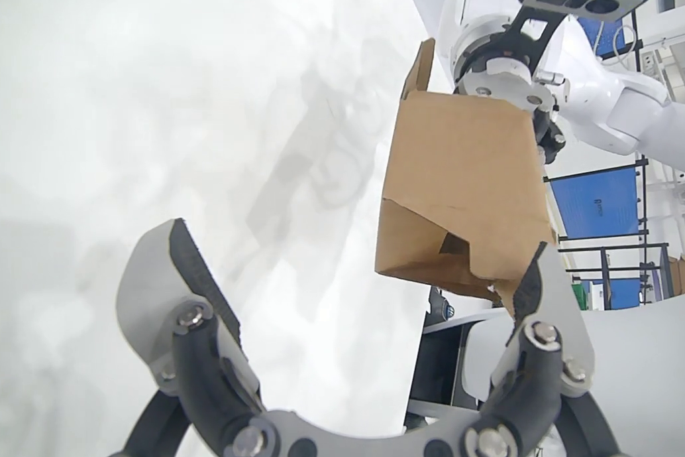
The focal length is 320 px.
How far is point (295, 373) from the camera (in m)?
0.273
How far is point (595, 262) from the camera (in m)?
3.549
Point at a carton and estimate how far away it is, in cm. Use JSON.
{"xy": [462, 180], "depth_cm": 15.6}
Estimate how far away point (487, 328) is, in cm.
61.5
